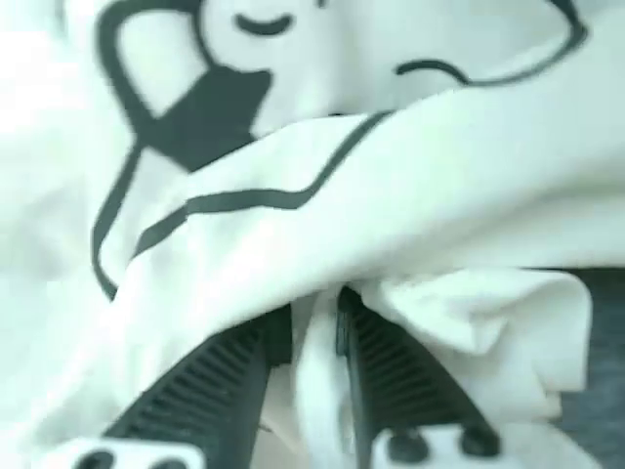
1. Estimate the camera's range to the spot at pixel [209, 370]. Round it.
It's roughly 10 cm from the lens.
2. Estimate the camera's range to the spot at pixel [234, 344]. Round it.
It's roughly 11 cm from the lens.
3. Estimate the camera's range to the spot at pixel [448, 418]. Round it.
It's roughly 8 cm from the lens.
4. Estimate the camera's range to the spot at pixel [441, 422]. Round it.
It's roughly 8 cm from the lens.
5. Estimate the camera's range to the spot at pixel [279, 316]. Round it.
It's roughly 12 cm from the lens.
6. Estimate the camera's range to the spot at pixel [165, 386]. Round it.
It's roughly 9 cm from the lens.
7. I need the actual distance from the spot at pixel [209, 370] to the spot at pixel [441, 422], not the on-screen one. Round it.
roughly 5 cm
